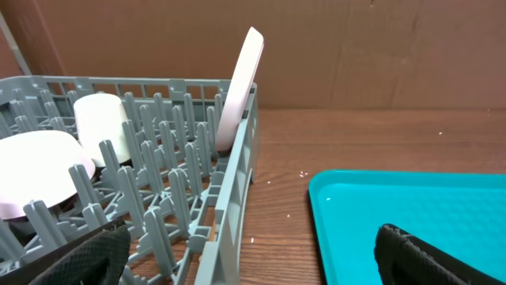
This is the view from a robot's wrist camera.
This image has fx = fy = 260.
How far does the TCP still need to travel forward to reach the level of the teal tray located at (445, 206)?
Answer: Along where the gripper points, the separation between its tips and the teal tray located at (445, 206) is 195 millimetres.
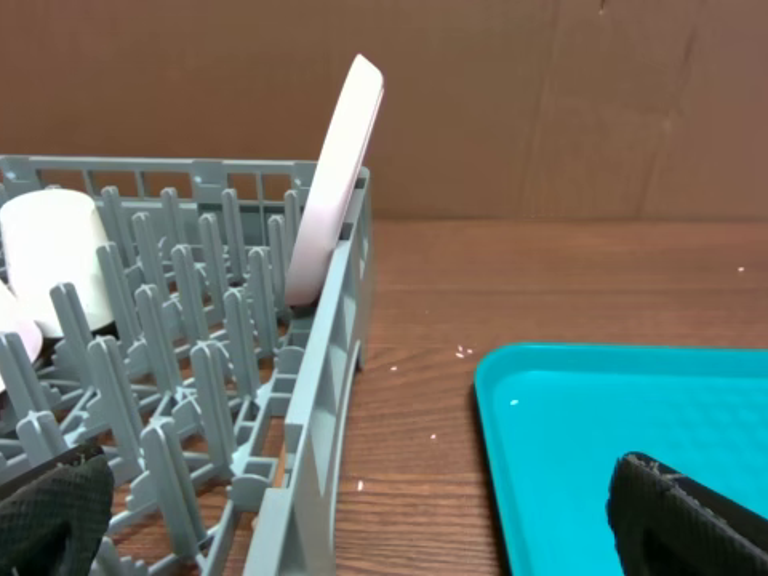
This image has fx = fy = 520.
How far does the TCP still need to travel forward to reach the level of the teal tray located at (754, 418)?
Answer: Along where the gripper points, the separation between its tips and the teal tray located at (754, 418) is 194 millimetres.
